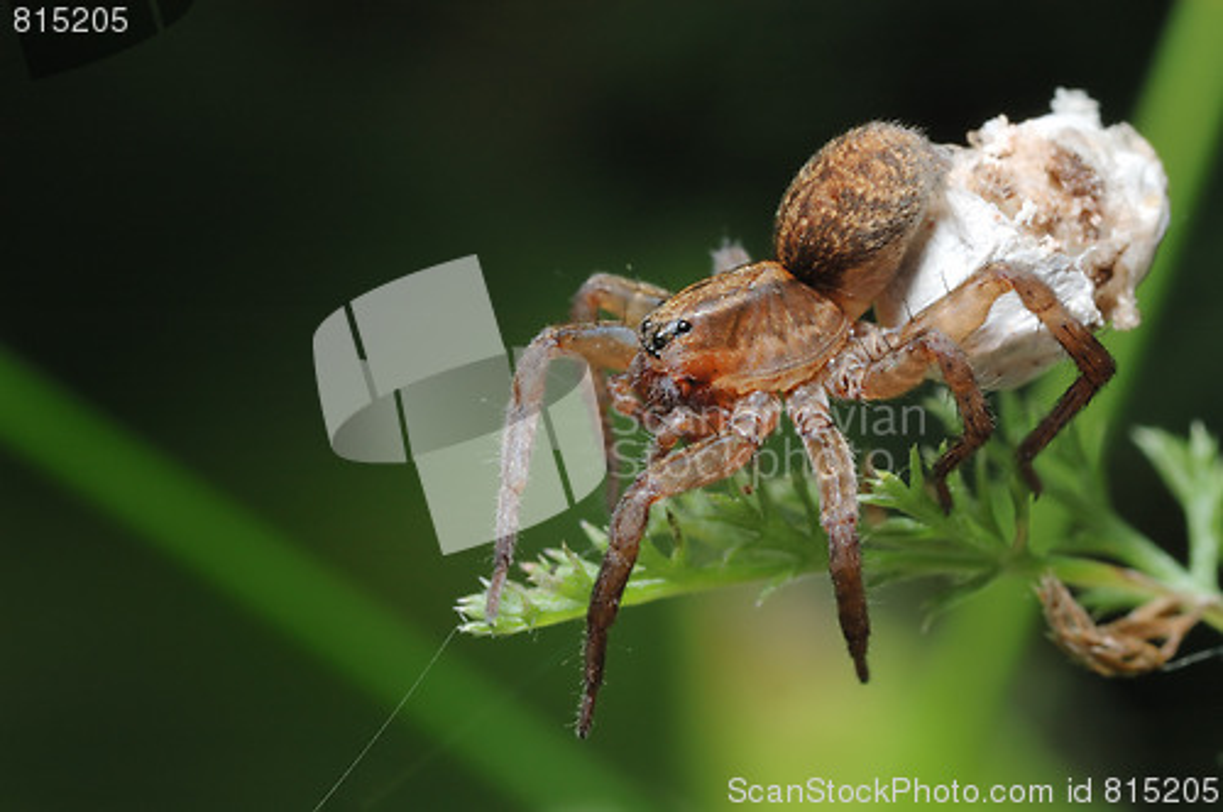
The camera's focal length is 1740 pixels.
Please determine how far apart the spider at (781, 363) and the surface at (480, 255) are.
1.5 centimetres
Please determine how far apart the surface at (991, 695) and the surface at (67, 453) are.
2.7 centimetres
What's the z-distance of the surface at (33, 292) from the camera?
5.2 centimetres
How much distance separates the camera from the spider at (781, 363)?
4.2 centimetres
